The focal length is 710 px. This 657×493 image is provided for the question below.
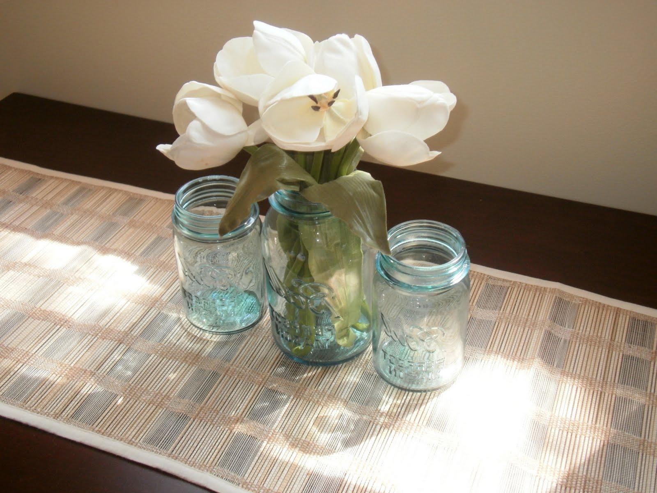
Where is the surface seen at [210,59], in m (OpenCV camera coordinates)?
(-0.19, -0.31, 1.18)

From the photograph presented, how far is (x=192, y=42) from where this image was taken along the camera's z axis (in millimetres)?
1174

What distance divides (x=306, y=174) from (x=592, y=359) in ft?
1.29

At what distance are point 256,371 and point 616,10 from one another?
62cm

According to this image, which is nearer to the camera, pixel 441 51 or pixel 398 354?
pixel 398 354

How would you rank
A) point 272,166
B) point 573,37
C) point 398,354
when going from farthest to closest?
point 573,37, point 398,354, point 272,166

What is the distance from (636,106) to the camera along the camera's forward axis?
0.95 meters

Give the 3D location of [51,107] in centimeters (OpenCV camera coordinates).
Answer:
(-50, -25, 128)

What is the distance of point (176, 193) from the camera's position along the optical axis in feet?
2.51

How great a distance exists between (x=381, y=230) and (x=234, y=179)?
0.24m

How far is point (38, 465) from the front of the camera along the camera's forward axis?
26.6 inches

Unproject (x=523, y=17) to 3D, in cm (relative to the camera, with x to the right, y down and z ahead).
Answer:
(26, -30, 93)

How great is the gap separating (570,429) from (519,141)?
48cm

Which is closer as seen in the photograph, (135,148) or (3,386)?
(3,386)

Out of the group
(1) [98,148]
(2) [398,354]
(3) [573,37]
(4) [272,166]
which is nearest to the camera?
(4) [272,166]

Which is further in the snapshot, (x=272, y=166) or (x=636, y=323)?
(x=636, y=323)

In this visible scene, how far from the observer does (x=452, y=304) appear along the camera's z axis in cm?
70

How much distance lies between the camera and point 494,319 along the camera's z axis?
831mm

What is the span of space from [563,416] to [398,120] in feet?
1.16

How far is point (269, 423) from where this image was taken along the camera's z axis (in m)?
0.72

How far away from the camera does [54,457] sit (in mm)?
686

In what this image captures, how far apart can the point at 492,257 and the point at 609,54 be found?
1.00ft

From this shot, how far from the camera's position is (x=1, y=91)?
4.73 feet
